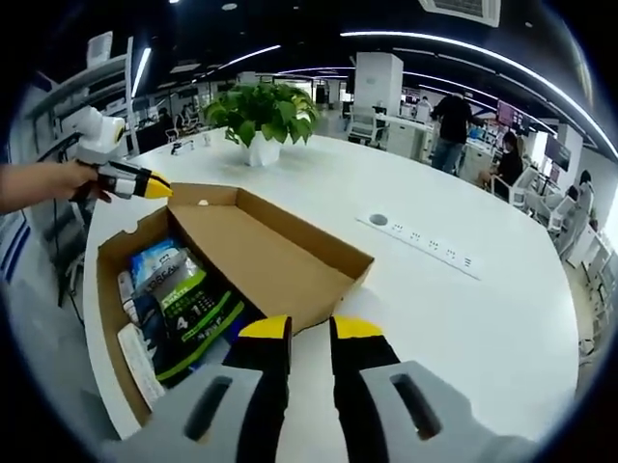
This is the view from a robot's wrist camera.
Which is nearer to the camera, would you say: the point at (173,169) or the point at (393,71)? The point at (173,169).
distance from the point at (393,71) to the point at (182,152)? 548.9 cm.
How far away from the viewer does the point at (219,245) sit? 23.0 cm.
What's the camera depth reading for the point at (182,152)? 90.5 cm.
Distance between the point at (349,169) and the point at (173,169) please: 71.4 cm.
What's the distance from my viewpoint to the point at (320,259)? 29.3 cm.
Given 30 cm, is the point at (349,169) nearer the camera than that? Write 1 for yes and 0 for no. 0
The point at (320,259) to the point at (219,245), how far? 14.2 cm.
